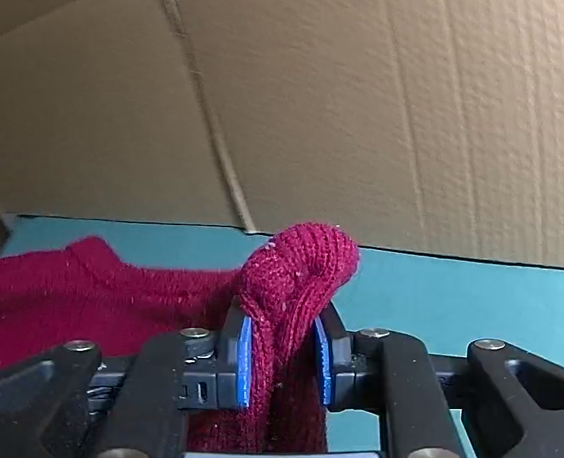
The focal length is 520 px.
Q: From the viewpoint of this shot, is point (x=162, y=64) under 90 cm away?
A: Yes
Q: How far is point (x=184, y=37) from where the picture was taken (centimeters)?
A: 37.7 cm
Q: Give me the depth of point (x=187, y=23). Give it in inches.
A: 14.4 in
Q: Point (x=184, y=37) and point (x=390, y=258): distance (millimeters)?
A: 227 mm
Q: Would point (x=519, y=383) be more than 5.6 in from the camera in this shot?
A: No
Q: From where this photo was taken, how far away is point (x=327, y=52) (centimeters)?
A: 33.2 cm
